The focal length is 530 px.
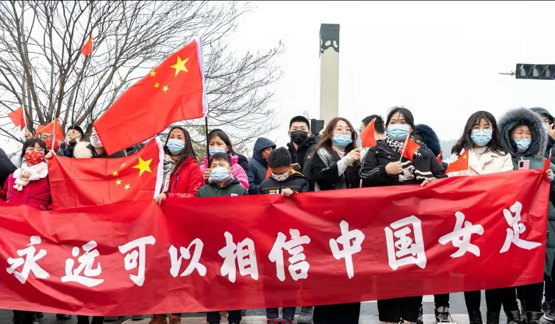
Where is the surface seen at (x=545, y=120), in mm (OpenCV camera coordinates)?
(2830, -440, 5590)

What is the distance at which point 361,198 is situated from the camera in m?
4.21

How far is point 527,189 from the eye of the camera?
421cm

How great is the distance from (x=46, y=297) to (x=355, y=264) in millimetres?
2588

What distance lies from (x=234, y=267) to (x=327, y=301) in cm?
80

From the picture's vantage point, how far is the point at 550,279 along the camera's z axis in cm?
476

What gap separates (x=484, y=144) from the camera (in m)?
4.52

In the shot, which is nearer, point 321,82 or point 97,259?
point 97,259

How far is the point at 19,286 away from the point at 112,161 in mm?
1349

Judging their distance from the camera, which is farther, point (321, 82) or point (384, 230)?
point (321, 82)

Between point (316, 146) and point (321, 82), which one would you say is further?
point (321, 82)

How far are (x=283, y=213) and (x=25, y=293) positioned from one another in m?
2.29

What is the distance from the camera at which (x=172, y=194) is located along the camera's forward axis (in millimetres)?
4828

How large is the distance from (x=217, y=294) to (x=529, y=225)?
256cm

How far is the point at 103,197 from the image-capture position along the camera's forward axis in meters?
5.09

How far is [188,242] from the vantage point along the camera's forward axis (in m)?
4.35

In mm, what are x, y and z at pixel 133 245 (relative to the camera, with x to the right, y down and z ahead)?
(-1193, 696, 4398)

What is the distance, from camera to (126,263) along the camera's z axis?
439 cm

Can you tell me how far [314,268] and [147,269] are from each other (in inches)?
53.8

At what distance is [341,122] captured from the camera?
4.67 meters

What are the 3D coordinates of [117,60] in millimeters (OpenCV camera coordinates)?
(-3455, -2192, 11461)
